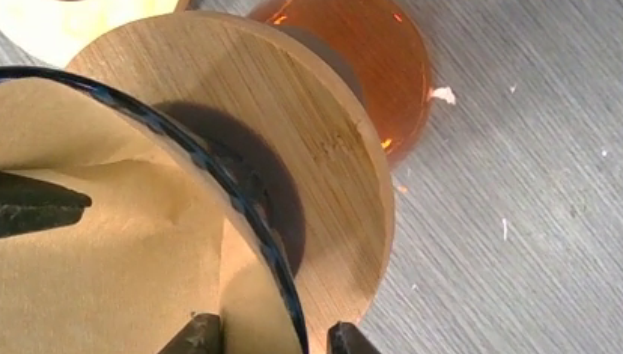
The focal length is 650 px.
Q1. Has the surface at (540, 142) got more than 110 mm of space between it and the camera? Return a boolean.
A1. true

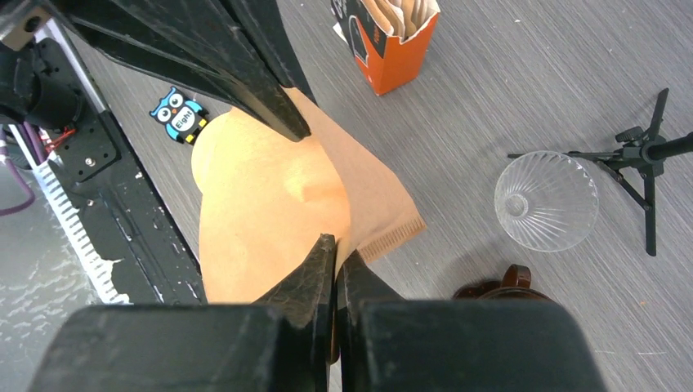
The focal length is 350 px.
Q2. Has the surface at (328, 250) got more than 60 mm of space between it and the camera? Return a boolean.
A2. true

